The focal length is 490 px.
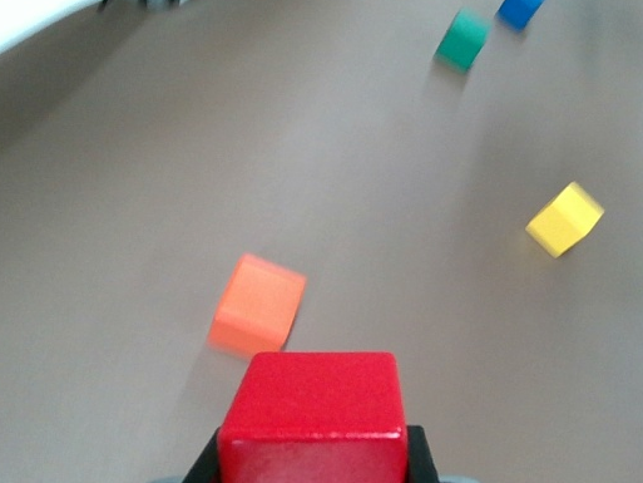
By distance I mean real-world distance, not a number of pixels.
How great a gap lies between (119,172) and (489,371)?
358 millimetres

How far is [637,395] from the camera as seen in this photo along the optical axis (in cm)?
45.4

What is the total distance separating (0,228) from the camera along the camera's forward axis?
35.4 centimetres

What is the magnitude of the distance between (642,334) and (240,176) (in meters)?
0.457

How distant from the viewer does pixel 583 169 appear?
0.647m

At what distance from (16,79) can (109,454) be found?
324 mm

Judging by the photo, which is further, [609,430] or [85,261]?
[609,430]

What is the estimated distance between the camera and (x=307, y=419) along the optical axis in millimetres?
125

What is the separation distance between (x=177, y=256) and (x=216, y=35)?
287 mm

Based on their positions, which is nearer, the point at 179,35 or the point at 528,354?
the point at 528,354

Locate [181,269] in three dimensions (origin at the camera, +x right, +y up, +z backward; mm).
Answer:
(-108, -22, -380)

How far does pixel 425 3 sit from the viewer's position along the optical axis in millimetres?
756

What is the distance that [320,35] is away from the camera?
0.613m

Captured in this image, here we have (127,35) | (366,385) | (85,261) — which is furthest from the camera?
(127,35)

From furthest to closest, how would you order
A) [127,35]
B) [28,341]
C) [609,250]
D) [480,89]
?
[480,89] > [609,250] > [127,35] > [28,341]

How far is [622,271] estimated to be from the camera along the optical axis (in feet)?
1.818

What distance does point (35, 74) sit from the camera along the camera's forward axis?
17.28 inches

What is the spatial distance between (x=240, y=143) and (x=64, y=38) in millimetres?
188

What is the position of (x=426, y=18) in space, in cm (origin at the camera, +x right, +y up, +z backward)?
(15.7, 33.2, -73.0)

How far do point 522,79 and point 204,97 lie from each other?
48.9 centimetres

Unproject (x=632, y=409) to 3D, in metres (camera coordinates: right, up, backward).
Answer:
(0.301, -0.162, -0.443)

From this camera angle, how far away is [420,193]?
1.688 feet

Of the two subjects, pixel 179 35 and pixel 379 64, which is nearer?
pixel 179 35
